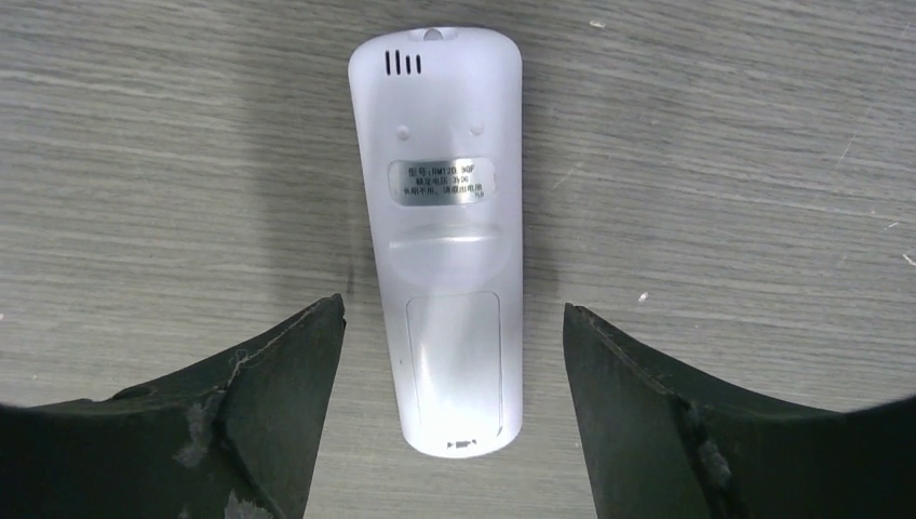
Query: What's the range from the camera to the silvery label?
Result: 12.3 centimeters
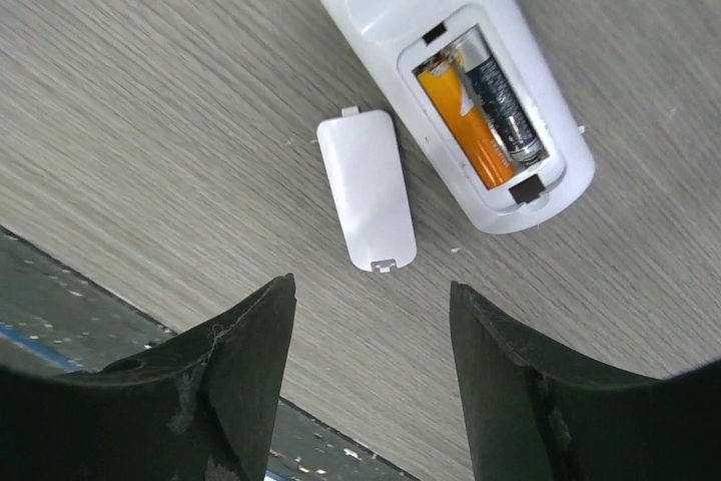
Query: What's the range from the camera to the dark battery?
Result: 12.4 centimeters
